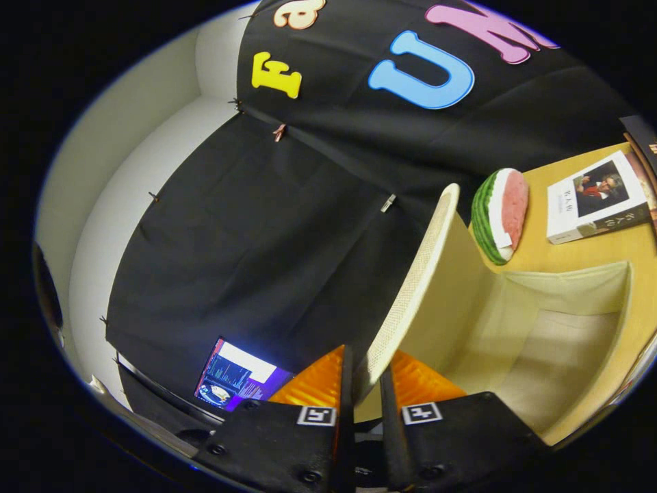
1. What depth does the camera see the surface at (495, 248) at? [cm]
46.1 cm
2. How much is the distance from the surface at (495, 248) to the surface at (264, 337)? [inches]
40.2 in
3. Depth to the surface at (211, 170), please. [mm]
1046 mm
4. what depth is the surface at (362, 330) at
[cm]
101.5 cm
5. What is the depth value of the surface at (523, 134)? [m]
0.398 m
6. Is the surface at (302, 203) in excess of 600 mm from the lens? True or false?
true
